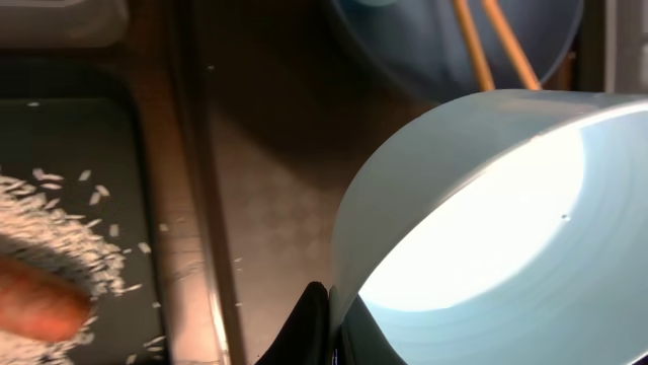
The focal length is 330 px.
- estimated depth of the spot at (616, 231): 11.4 cm
- deeper object, the spot at (631, 179) vs the spot at (411, 325): the spot at (411, 325)
- nearer the camera, the spot at (157, 147) or the spot at (571, 151): the spot at (571, 151)
- est. distance the spot at (616, 231) to the spot at (157, 147): 21.2 cm
- the spot at (334, 44) camera distance: 21.6 cm
